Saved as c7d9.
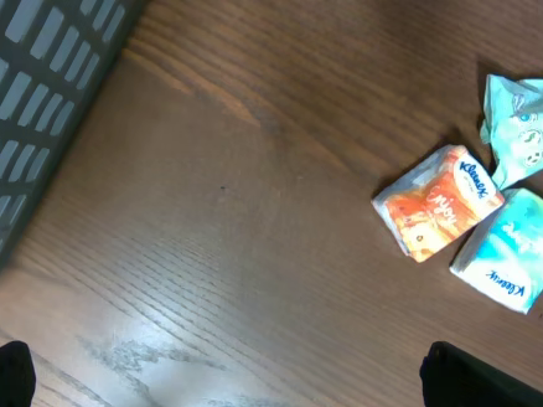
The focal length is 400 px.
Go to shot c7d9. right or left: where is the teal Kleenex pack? Right
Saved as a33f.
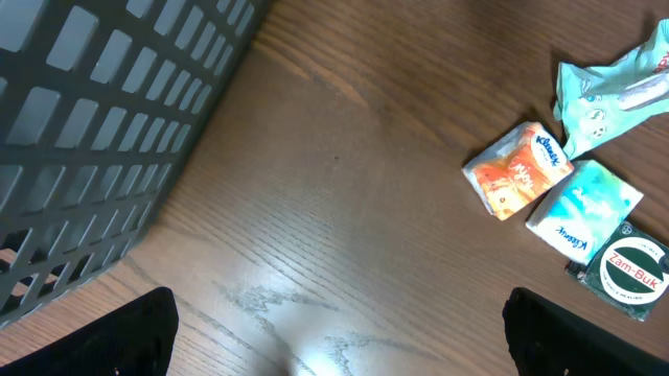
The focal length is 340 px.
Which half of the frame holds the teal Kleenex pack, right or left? Right
